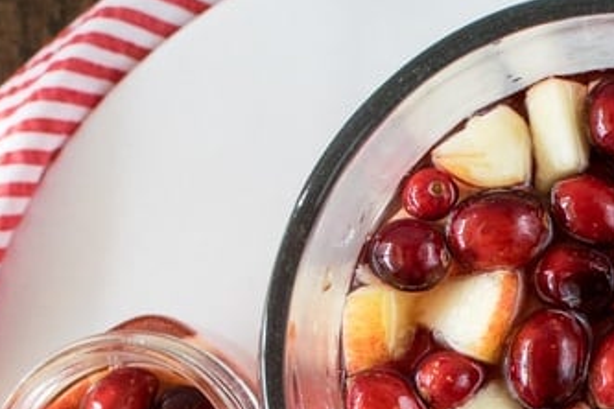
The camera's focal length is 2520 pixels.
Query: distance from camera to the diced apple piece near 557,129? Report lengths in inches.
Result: approx. 21.9 in
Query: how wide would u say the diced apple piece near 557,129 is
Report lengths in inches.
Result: approx. 0.5 in
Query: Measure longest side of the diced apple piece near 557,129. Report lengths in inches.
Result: approx. 1.0 in
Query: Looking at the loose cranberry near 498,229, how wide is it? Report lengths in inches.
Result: approx. 0.7 in
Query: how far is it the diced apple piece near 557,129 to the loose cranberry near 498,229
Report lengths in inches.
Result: approx. 1.0 in
